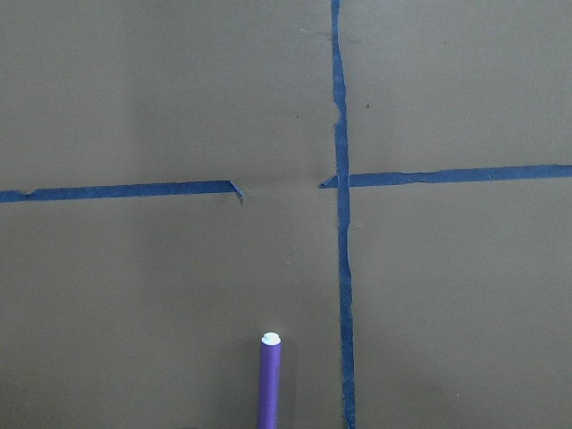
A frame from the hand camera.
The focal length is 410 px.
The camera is 33cm above the table.
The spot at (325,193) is 0cm above the table.
